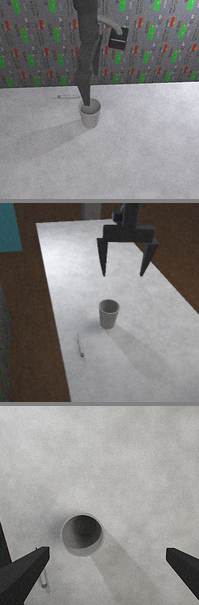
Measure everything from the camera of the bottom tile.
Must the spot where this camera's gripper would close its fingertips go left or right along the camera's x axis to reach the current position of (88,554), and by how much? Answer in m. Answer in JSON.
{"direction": "left", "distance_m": 0.026}

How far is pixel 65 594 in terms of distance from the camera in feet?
1.203

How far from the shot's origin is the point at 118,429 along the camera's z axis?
337 millimetres

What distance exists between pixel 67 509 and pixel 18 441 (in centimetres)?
17.4

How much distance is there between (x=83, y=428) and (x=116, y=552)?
0.908 ft

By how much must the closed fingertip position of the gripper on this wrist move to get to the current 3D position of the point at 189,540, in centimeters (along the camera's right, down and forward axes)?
(19.6, 3.6, 21.2)

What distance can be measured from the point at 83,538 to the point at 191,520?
0.796ft

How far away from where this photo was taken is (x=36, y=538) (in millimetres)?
354

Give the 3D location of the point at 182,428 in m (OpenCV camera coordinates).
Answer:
(0.175, -0.163, 0.340)

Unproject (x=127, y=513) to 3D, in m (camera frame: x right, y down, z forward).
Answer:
(0.062, 0.017, 0.353)

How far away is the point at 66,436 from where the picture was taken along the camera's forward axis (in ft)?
1.102

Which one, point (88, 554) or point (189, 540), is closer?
point (88, 554)

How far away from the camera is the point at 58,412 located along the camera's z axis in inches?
13.03

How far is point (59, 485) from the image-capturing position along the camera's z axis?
344 millimetres

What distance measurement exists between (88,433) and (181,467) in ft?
0.699

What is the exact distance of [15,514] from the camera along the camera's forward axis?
348 mm

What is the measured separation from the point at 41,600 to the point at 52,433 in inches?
14.60

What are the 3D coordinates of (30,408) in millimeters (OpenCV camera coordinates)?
(-143, -199, 329)

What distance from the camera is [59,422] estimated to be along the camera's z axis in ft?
1.092

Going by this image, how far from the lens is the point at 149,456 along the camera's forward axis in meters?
0.344

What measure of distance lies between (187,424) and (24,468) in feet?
1.176
